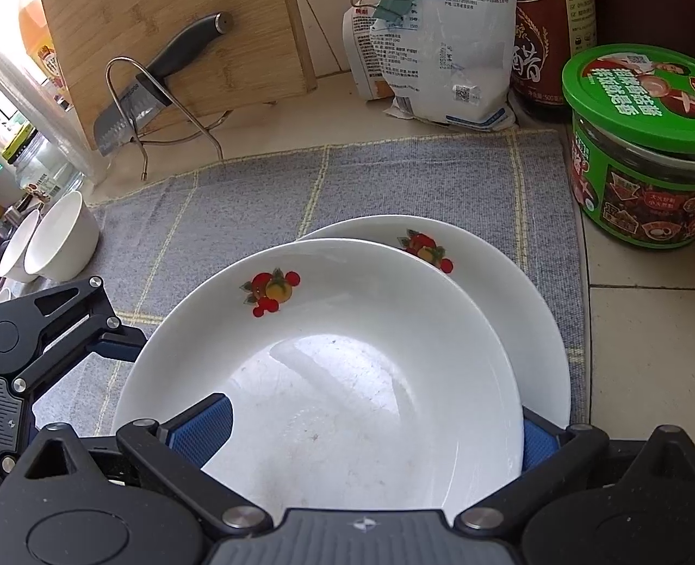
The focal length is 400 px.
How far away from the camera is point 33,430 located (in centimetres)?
14.0

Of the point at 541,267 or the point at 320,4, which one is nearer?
the point at 541,267

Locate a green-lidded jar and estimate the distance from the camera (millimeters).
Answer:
(656, 151), 129 millimeters

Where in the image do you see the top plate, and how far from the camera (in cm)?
(335, 368), 16.5 cm

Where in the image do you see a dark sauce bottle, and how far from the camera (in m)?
(552, 31), 0.187 m

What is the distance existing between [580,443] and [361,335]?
0.103 metres

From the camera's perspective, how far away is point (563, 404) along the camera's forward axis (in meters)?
0.130

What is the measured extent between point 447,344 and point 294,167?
234 millimetres

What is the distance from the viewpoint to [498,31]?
19.5 centimetres

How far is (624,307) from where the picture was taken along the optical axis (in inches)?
6.81

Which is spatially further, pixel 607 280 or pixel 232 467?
pixel 607 280

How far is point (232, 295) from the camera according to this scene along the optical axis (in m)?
0.181

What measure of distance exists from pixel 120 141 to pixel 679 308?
542mm

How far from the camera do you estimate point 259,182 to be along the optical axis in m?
0.333

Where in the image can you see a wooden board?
(172, 4)

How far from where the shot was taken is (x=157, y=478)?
0.214ft

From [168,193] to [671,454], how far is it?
0.438m

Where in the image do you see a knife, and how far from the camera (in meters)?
[183,48], 0.272 meters

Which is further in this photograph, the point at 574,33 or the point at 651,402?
the point at 574,33

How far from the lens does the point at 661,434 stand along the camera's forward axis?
0.071 meters

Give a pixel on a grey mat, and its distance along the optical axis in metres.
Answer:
(378, 178), 0.280 metres

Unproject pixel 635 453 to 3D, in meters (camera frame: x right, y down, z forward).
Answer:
(0.069, 0.040, 0.072)

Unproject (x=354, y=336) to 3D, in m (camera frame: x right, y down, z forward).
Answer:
(0.003, 0.022, 0.168)
